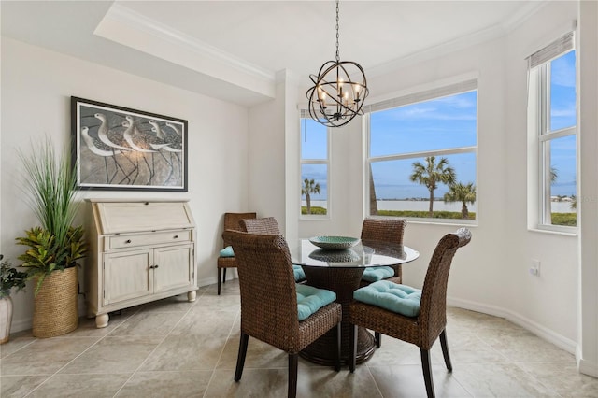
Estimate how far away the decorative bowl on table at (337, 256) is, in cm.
191.8
